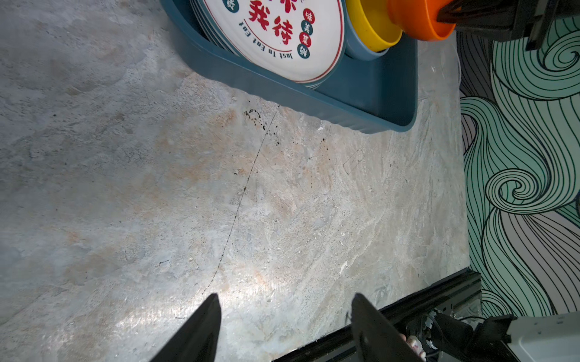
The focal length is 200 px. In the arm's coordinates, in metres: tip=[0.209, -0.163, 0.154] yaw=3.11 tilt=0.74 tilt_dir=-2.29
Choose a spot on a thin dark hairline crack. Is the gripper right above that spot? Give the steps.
Thin dark hairline crack: pixel (248, 185)
Where the gripper would land: (214, 247)
Gap right in the image ≈ 0.038 m
Gap up in the image ≈ 0.065 m
Image right, in the arm's axes = (cos(yaw), sin(yaw)) = (cos(3.11), sin(3.11)) = (-1.000, 0.032)
Image up, in the arm's axes = (-sin(yaw), cos(yaw)) = (-0.032, -1.000)
Move = gap right × image right + gap up × image up = 0.038 × (-1.000, 0.032) + 0.065 × (-0.032, -1.000) = (-0.040, -0.064) m
Target = tip + move = (0.209, -0.163) + (-0.040, -0.064) = (0.169, -0.227) m
Distance to move = √((-0.040)² + (-0.064)²) = 0.075 m
Lined up (within 0.02 m)? 0.075 ≥ 0.02, so no
